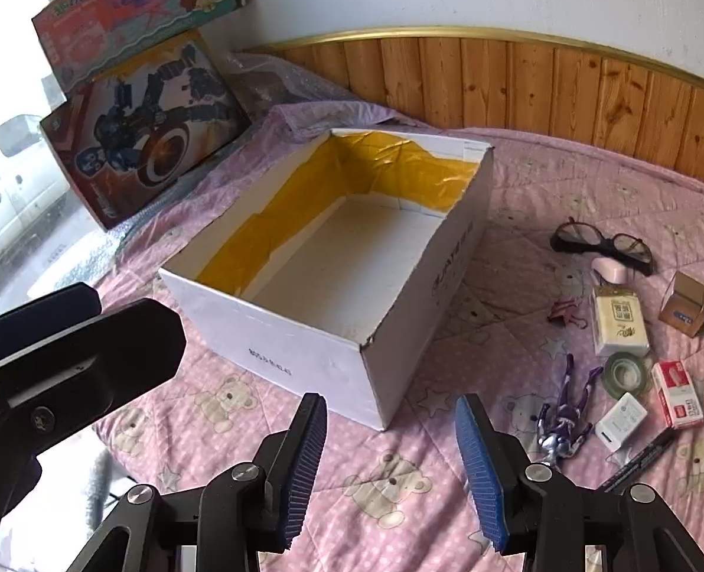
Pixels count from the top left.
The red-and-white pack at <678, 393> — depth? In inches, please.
In this image, the depth of the red-and-white pack at <678, 393> is roughly 8.7 in.
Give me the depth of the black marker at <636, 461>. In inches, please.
The black marker at <636, 461> sits 7.9 in from the camera.
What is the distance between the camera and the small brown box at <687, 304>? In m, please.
From the lens, the small brown box at <687, 304> is about 0.261 m away.
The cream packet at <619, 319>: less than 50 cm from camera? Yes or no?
Yes
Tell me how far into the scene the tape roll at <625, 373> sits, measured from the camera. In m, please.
Measured from the camera, the tape roll at <625, 373> is 0.270 m away.
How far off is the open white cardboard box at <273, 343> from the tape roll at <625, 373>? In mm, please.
The distance from the tape roll at <625, 373> to the open white cardboard box at <273, 343> is 324 mm.
